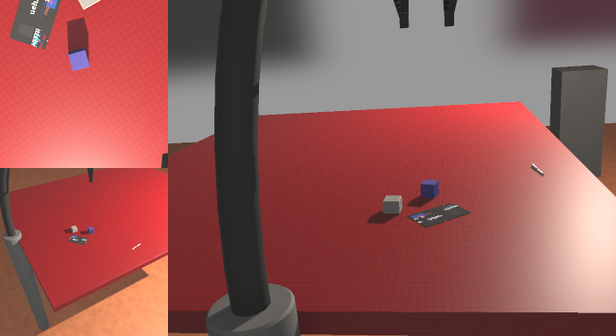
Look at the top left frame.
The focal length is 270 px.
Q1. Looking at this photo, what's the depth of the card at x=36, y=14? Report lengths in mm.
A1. roughly 377 mm

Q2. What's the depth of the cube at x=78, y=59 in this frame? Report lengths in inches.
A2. roughly 14.7 in

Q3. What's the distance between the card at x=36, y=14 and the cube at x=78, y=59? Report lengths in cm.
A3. roughly 8.9 cm

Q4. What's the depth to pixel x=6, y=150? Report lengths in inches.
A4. roughly 17.0 in

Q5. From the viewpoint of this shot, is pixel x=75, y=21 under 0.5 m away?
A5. yes

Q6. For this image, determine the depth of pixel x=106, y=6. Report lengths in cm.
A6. roughly 37.9 cm

